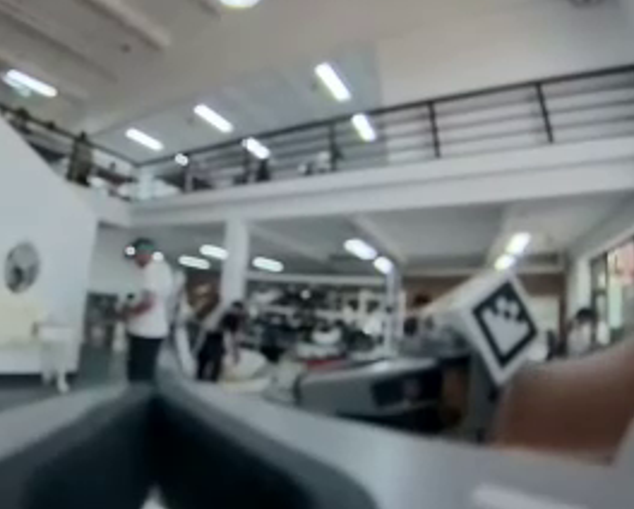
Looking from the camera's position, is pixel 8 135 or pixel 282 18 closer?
pixel 8 135

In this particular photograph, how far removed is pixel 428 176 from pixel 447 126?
2.510 ft

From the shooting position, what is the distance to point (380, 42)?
4.811 meters

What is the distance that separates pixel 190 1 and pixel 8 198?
16.260 ft

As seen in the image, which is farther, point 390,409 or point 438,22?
point 438,22

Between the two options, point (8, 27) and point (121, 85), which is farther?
point (121, 85)

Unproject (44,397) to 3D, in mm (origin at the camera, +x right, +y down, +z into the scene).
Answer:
(-2381, 1474, 2645)

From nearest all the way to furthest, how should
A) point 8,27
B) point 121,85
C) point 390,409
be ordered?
point 390,409 → point 8,27 → point 121,85

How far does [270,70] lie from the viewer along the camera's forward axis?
5.473 meters

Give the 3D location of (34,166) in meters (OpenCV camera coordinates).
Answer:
(-2.904, -0.919, 2.931)

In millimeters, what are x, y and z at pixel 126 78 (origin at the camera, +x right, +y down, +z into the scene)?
(-3925, -3964, 6596)

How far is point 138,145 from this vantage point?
884.4cm

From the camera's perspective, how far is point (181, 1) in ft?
17.216

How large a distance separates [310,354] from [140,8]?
21.227 ft

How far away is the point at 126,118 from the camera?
21.481 ft

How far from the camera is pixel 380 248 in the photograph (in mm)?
7272

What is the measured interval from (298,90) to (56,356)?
6.705 m

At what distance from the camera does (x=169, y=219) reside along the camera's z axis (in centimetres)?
555.2

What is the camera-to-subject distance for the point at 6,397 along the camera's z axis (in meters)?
2.295

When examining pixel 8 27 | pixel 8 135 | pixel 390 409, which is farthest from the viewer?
pixel 8 27

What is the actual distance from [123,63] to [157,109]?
1554 mm

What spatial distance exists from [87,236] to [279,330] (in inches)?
107.34

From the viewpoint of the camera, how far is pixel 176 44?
6.092m
